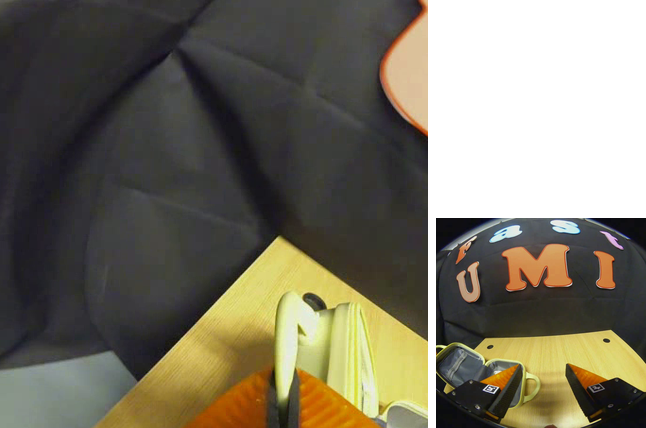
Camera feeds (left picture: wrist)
Input: Report the depth value at the surface at (233, 306). Give it in inches.
Output: 17.7 in.
Input: distance camera the surface at (200, 293)
Give it in inches.
Output: 29.3 in.
Input: Is the surface at (114, 246) more in the foreground than the surface at (362, 265)? Yes or no?
Output: No.
Input: Does the camera see the surface at (115, 235) from a shorter distance than the surface at (239, 33)? Yes or no?
Output: No.
Input: Quick one: depth of the surface at (370, 140), in inches?
Output: 17.8 in.
